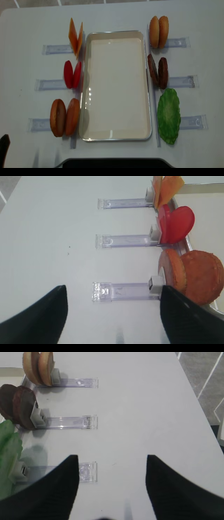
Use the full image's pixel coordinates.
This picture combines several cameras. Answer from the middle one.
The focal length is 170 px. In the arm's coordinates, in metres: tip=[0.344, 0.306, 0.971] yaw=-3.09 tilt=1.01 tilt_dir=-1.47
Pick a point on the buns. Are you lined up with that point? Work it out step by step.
Buns: pixel (196, 275)
Going straight down, the gripper lands at: (122, 342)
Gap right in the image ≈ 0.125 m
Gap up in the image ≈ 0.086 m
Image right, in the arm's axes = (cos(yaw), sin(yaw)) = (cos(-3.09), sin(-3.09)) = (-0.999, -0.052)
Image up, in the arm's axes = (-sin(yaw), cos(yaw)) = (0.052, -0.999)
Move = gap right * image right + gap up * image up = 0.125 * (-0.999, -0.052) + 0.086 * (0.052, -0.999) = (-0.120, -0.092) m
Target = tip + move = (0.344, 0.306) + (-0.120, -0.092) = (0.224, 0.214) m
Length of the move = sqrt((-0.120)^2 + (-0.092)^2) = 0.151 m
Lined up (within 0.02 m)? 0.151 >= 0.02, so no
